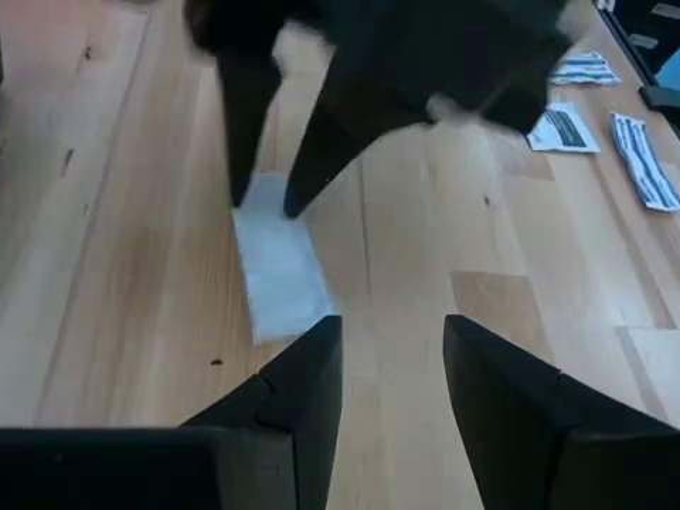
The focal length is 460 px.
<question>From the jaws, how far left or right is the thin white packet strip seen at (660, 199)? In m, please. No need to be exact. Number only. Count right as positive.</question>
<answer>0.20</answer>
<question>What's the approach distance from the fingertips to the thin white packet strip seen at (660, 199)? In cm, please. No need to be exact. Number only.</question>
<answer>21</answer>
